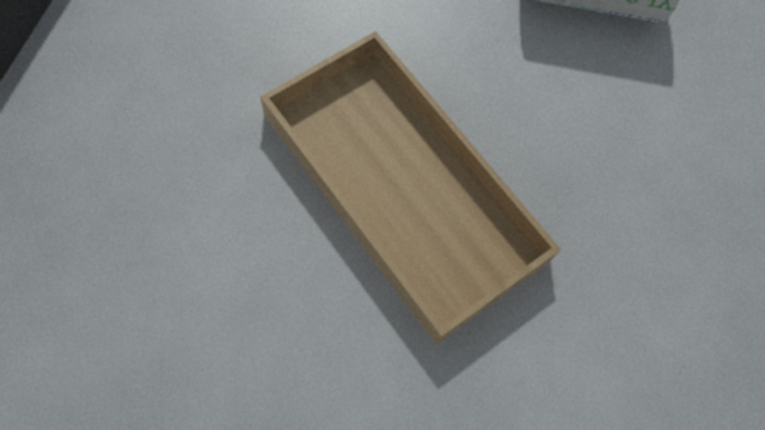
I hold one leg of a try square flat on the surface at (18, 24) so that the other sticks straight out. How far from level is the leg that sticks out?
0°
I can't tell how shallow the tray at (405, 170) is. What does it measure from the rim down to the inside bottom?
1.2 cm
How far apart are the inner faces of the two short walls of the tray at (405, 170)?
10.8 cm
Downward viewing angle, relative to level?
68°
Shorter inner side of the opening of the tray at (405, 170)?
4.9 cm
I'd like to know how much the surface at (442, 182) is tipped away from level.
0°
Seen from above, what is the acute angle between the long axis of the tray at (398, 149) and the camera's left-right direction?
54°
